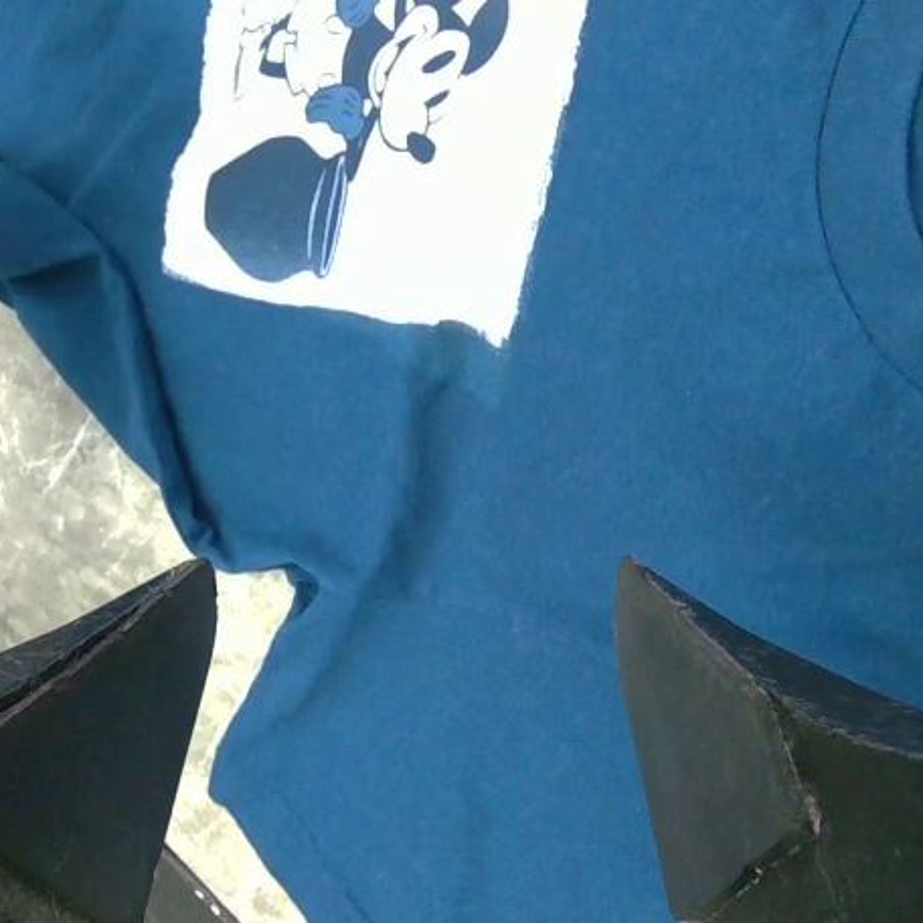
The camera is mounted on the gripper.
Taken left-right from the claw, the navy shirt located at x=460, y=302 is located 1.1 centimeters right.
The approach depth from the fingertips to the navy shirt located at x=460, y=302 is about 14.7 centimeters.
